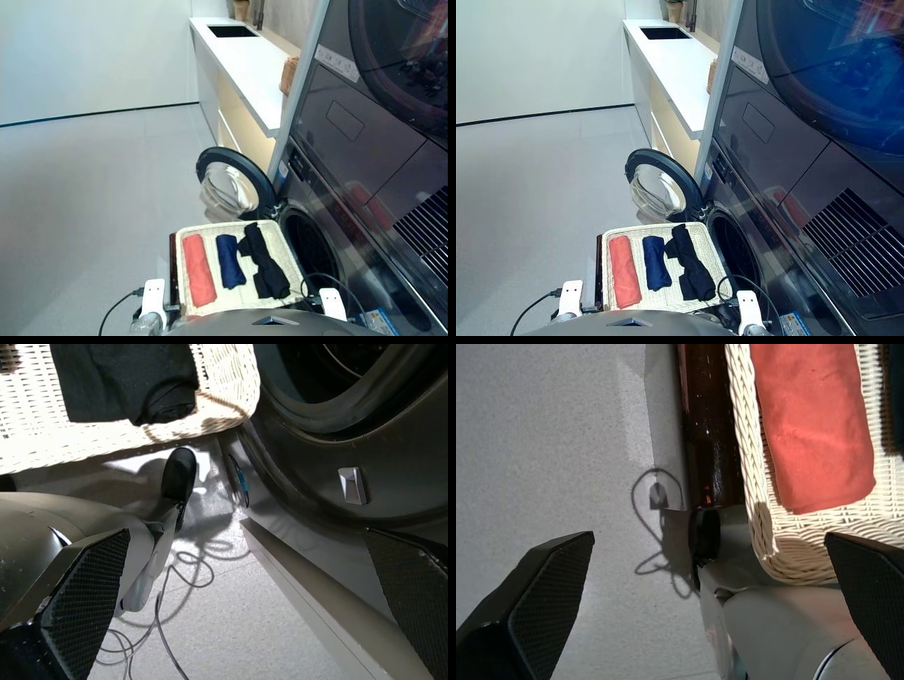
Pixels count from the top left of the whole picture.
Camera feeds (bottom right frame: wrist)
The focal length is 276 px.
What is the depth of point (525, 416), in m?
0.628
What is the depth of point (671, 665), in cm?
64.4
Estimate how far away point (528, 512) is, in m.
0.642
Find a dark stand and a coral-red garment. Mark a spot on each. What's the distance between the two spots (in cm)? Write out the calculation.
Dark stand: pixel (704, 428), depth ≈ 25.7 cm
Coral-red garment: pixel (814, 421), depth ≈ 23.8 cm
Gap in the image plane ≈ 9.4 cm
Depth gap = 25.7 − 23.8 = 1.9 cm
Straight-line distance = √(gap in the image plane² + depth gap²) = √(9.4² + 1.9²) = 9.6 cm
